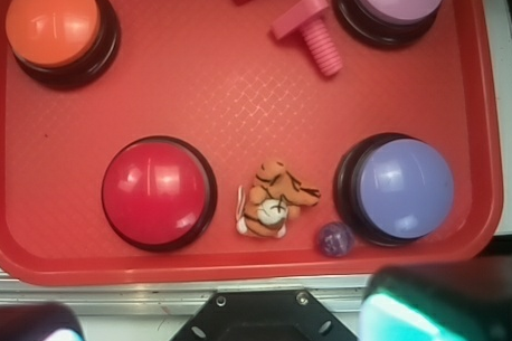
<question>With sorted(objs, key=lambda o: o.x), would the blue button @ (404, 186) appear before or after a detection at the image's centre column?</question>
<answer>after</answer>
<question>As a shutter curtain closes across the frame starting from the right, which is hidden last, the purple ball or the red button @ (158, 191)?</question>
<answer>the red button</answer>
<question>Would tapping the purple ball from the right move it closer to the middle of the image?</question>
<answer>yes</answer>
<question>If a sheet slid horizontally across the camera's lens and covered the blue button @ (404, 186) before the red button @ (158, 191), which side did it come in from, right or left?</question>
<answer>right</answer>
